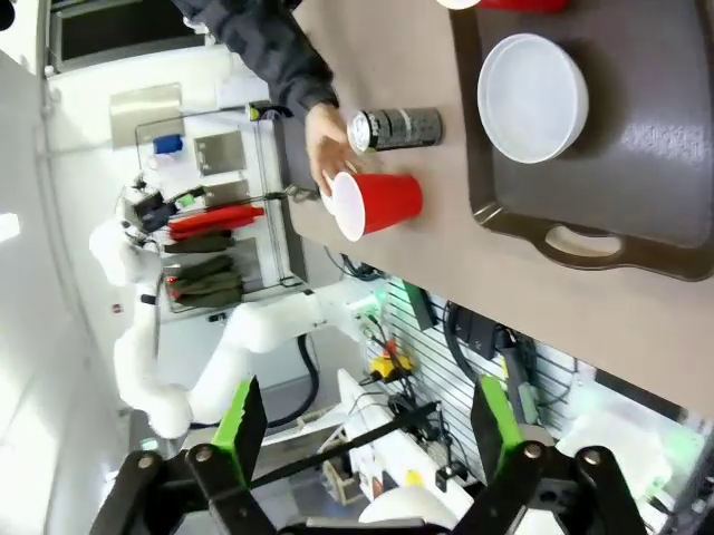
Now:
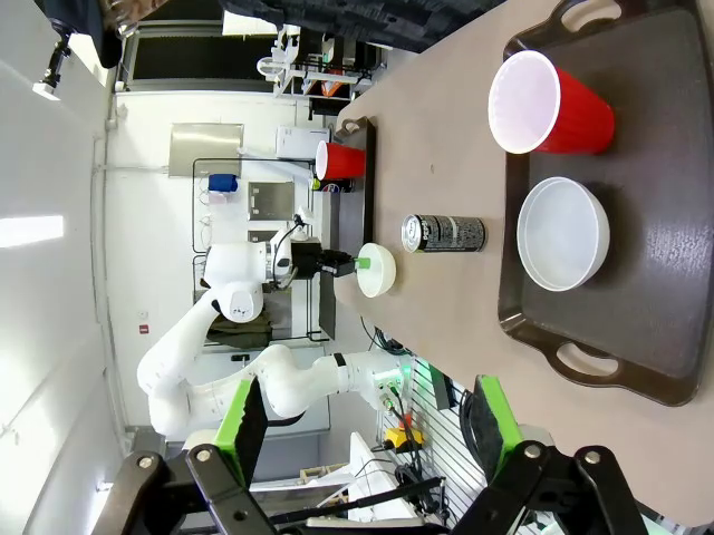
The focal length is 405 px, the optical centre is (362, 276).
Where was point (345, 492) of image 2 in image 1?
[343, 431]
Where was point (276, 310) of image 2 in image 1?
[244, 263]
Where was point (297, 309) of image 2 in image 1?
[265, 258]
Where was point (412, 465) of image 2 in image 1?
[404, 393]
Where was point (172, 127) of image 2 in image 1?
[109, 100]
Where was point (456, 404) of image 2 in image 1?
[439, 321]
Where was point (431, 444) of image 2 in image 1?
[419, 367]
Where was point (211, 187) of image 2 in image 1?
[157, 151]
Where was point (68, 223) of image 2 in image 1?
[22, 219]
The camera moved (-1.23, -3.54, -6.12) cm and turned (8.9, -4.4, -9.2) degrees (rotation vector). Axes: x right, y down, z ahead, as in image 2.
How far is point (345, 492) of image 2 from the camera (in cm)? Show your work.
Match in image 1: (343, 431)
Lens distortion: too large to triangulate
Depth by eye ≈ 120.4 cm
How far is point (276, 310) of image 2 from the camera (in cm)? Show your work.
Match in image 1: (244, 263)
Lens distortion: small
With the camera's turn undone = (244, 263) rotated by (-8.9, 4.4, 9.2) degrees = (275, 310)
Disparity in x = 275 - 276 = -1 px, too small to triangulate
Depth by eye ≈ 466.3 cm
